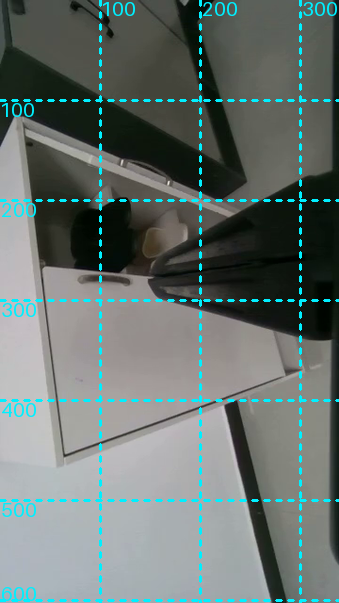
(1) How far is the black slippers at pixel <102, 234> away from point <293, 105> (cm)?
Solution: Between the black slippers at pixel <102, 234> and point <293, 105>, the distance is 79.5 cm.
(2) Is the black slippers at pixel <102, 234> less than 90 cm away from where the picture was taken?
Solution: Yes.
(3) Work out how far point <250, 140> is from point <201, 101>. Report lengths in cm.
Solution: As the crow flies, point <250, 140> to point <201, 101> is 20.8 cm.
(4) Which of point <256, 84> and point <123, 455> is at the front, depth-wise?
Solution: When point <256, 84> and point <123, 455> are compared by distance to the camera, the closer is point <123, 455>.
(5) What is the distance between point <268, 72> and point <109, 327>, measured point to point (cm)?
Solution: The segment joining point <268, 72> and point <109, 327> has a length of 108.4 cm.
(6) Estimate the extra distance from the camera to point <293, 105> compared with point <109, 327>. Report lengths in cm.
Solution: The difference in camera distance, point <293, 105> minus point <109, 327>, is 52.7 cm.
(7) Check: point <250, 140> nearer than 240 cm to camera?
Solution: Yes.
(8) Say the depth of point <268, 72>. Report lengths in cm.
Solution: Point <268, 72> sits 104.2 cm from the camera.
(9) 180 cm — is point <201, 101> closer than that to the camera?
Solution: Yes.
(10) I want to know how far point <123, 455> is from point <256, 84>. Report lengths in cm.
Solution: Taking depth into account, point <123, 455> and point <256, 84> are 123.3 cm apart.
